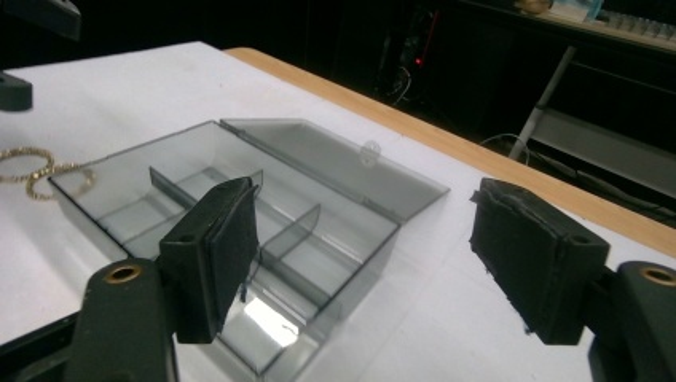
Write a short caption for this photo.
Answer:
Gripper above an open compartment box
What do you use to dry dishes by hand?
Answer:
A tea towel
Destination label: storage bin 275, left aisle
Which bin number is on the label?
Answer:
275
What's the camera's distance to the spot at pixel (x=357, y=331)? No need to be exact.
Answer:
20 centimetres
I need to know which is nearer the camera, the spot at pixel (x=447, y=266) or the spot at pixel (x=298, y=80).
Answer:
The spot at pixel (x=447, y=266)
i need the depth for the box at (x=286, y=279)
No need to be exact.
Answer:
22 centimetres
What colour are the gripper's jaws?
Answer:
Black
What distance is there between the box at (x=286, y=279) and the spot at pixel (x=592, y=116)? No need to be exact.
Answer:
157 centimetres
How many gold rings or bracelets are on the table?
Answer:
There are two.
